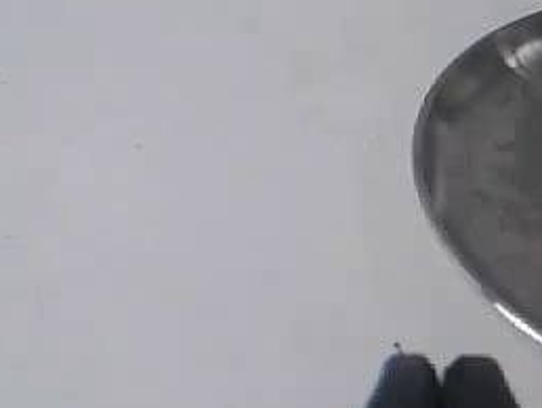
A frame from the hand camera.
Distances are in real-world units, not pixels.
- Estimate the distance that separates pixel (274, 62) and pixel (202, 64).
- 0.031 m
- What's the z-distance of pixel (517, 385) from the camera?
- 0.304 m
- Quick one: how much further out is pixel (274, 62) than pixel (368, 320)?
- 0.133 m
